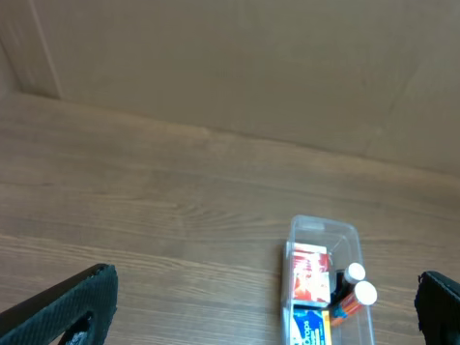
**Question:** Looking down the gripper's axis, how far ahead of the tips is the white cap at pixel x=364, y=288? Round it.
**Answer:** 0.28 m

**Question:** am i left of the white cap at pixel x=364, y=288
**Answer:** yes

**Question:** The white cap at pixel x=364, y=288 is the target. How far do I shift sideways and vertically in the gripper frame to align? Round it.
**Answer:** 0.15 m to the right; 0.30 m down

